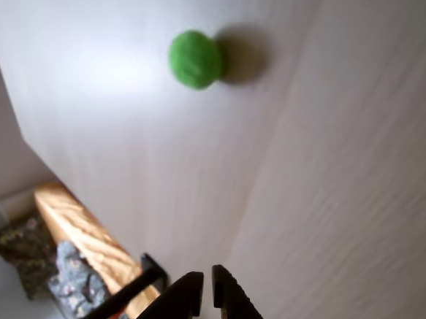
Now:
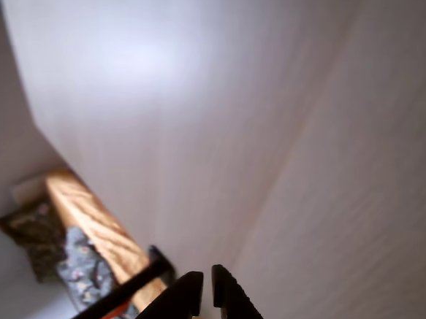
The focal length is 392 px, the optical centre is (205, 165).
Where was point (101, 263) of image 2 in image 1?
[94, 277]
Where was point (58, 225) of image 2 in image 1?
[48, 240]
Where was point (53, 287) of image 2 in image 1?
[44, 304]
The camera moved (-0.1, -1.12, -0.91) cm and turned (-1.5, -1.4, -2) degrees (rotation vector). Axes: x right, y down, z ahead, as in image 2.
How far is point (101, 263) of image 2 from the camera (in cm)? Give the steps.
In image 1: (94, 277)
Lens distortion: small
With the camera's turn undone = (94, 277) rotated by (1.5, 1.4, 2) degrees = (101, 262)
Parallax in y = 262 - 263 = -1 px, too small to triangulate
Depth ≈ 211.6 cm
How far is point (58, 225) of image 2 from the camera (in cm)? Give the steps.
In image 1: (48, 240)
Lens distortion: small
With the camera's turn undone = (48, 240) rotated by (1.5, 1.4, 2) degrees = (57, 223)
Parallax in y = 223 - 225 = -2 px, too small to triangulate
Depth ≈ 249.0 cm
